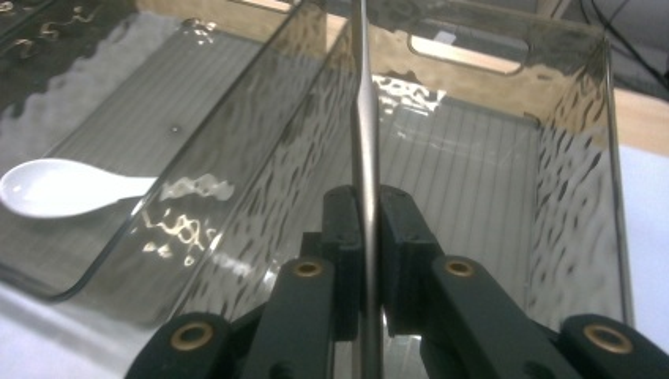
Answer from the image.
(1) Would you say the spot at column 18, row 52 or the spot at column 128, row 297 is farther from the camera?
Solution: The spot at column 18, row 52 is further.
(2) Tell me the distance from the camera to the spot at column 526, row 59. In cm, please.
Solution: 23.9 centimetres from the camera.
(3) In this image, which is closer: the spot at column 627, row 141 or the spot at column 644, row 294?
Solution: the spot at column 644, row 294
